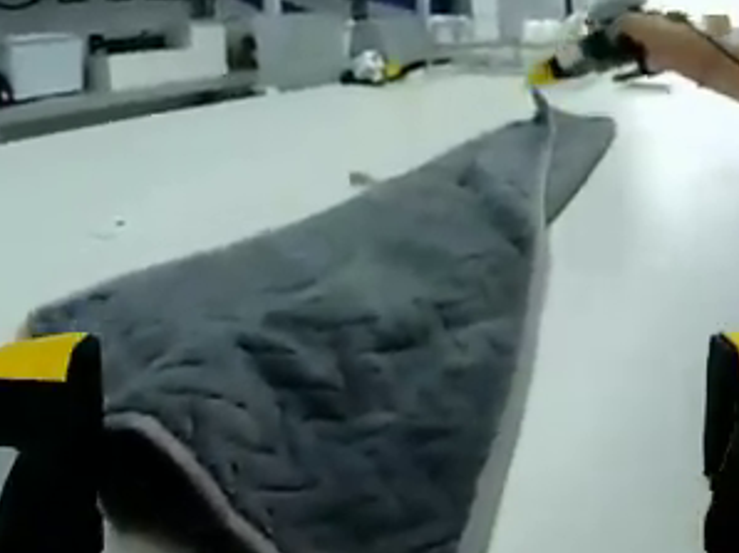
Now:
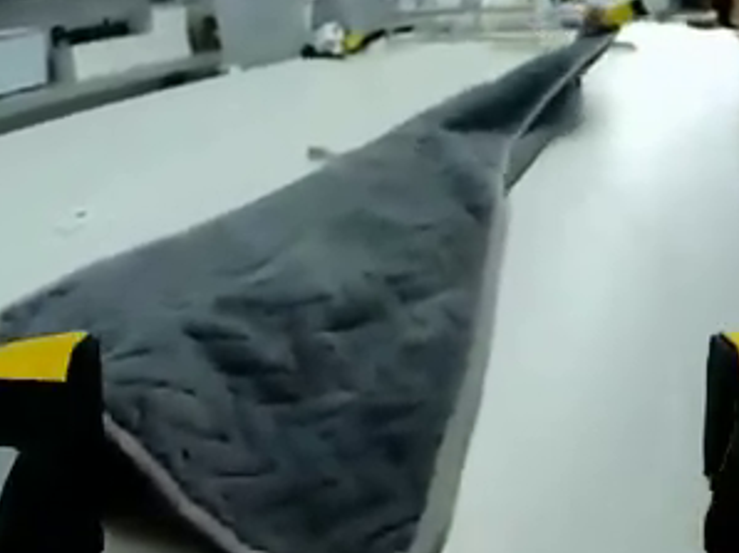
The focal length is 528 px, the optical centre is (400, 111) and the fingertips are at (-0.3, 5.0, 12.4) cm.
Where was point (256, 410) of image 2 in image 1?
[301, 425]
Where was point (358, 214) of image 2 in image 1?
[408, 241]
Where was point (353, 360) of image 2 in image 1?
[397, 382]
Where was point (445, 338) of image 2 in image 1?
[486, 364]
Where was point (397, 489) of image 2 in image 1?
[438, 508]
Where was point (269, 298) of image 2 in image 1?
[317, 316]
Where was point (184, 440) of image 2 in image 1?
[234, 452]
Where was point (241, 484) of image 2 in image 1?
[285, 498]
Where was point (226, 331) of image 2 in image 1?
[274, 345]
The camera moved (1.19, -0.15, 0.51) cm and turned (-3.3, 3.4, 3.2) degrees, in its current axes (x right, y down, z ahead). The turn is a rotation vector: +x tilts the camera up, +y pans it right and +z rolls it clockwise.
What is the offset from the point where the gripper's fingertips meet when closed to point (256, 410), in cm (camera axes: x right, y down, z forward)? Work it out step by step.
Match in image 1: (301, 425)
Lens distortion: too large to triangulate
Depth ≈ 16.8 cm
Right of the camera ≈ -5.3 cm
Down from the camera ≈ 11.1 cm
Offset = (right, down, depth) - fingertips = (-5.3, 11.1, 16.8) - (-0.3, 5.0, 12.4) = (-5.0, 6.1, 4.4) cm
Would the fingertips close on that exact spot? no
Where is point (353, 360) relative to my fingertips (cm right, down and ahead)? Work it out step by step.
Match in image 1: (397, 382)
Lens distortion: too large to triangulate
Depth ≈ 20.0 cm
Right of the camera ≈ -1.9 cm
Down from the camera ≈ 10.3 cm
Offset = (right, down, depth) - fingertips = (-1.9, 10.3, 20.0) - (-0.3, 5.0, 12.4) = (-1.6, 5.3, 7.6) cm
Would the fingertips close on that exact spot? no
